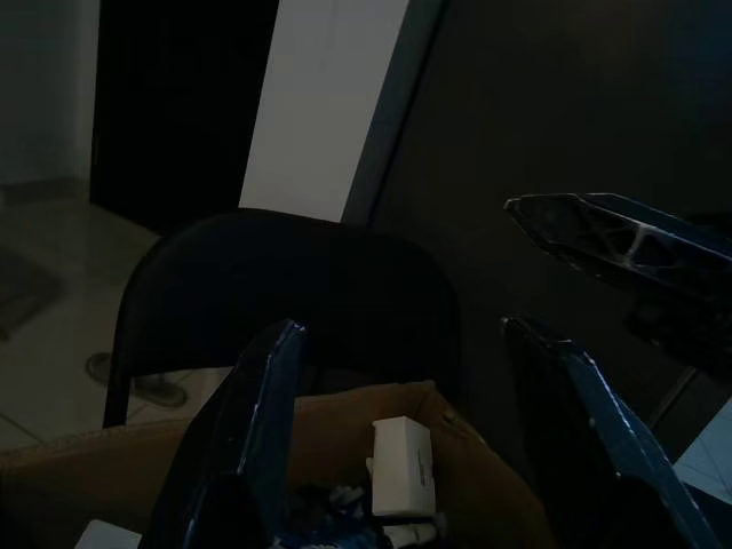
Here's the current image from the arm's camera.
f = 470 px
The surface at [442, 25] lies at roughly 63 cm from the camera.
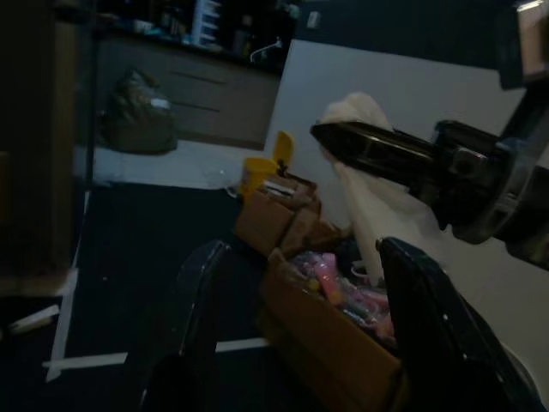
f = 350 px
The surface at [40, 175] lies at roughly 102 cm from the camera.
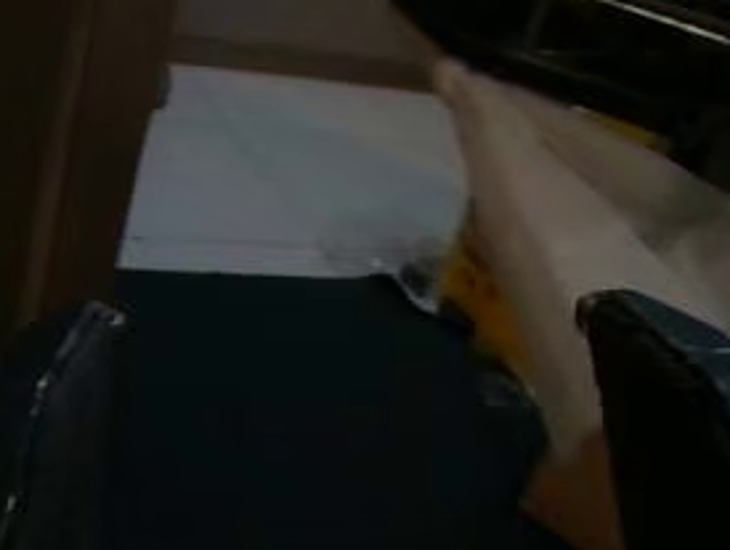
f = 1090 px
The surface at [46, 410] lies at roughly 8 cm from the camera.
